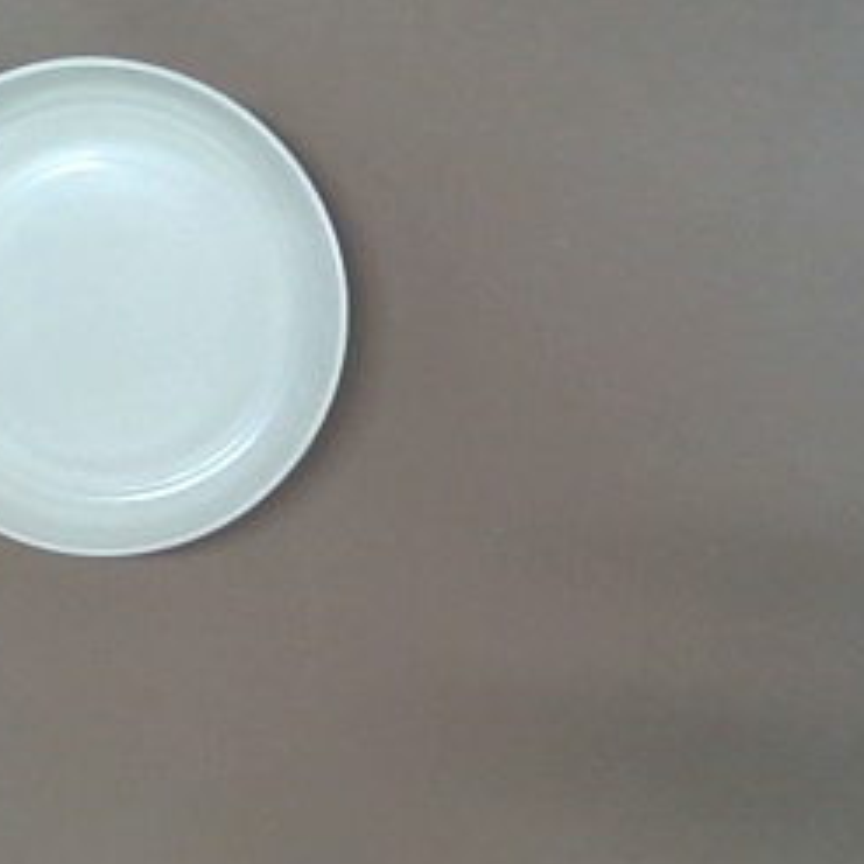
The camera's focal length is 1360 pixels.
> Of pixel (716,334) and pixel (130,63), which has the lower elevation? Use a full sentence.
The one that's lower is pixel (716,334).
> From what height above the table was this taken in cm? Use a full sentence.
The lens's height over the table is 56.2 cm.
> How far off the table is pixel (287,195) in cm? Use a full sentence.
Pixel (287,195) is 1.8 cm above the table.
